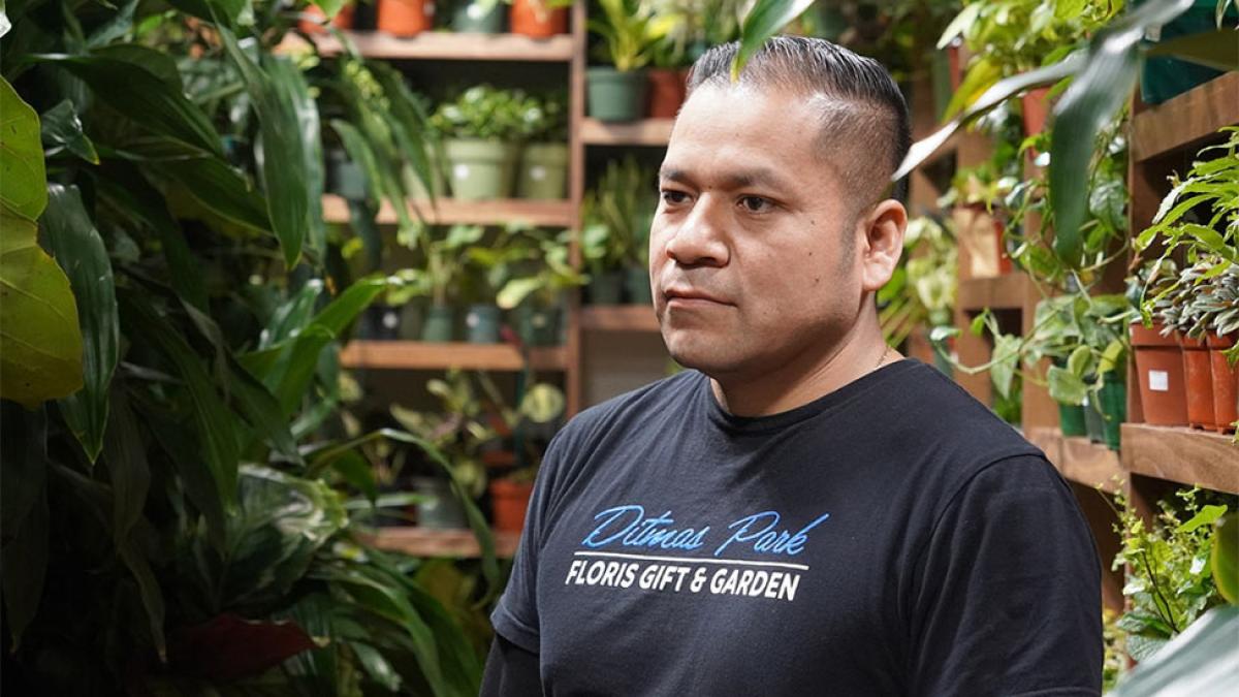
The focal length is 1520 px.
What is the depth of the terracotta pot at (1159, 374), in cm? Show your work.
Edge pixels: (1154, 323), (1169, 427)
True span ~ 11.3 cm
Span in pixels = sqrt((1169 - 1154)**2 + (427 - 323)**2) = 105 px
Depth = focal length * true span / span in pixels = 1520 * 11.3 / 105 = 163.6 cm
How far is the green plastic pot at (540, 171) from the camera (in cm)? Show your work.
Edge pixels: (543, 143), (543, 199)
True span ~ 16.7 cm
Span in pixels = 199 - 143 = 56 px
Depth = focal length * true span / span in pixels = 1520 * 16.7 / 56 = 453.3 cm
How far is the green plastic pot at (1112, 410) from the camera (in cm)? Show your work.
Edge pixels: (1114, 371), (1114, 450)
True span ~ 9.9 cm
Span in pixels = 450 - 371 = 79 px
Depth = focal length * true span / span in pixels = 1520 * 9.9 / 79 = 190.5 cm
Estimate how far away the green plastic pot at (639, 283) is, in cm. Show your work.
Edge pixels: (635, 266), (639, 304)
True span ~ 11.2 cm
Span in pixels = sqrt((639 - 635)**2 + (304 - 266)**2) = 38 px
Depth = focal length * true span / span in pixels = 1520 * 11.2 / 38 = 448.0 cm
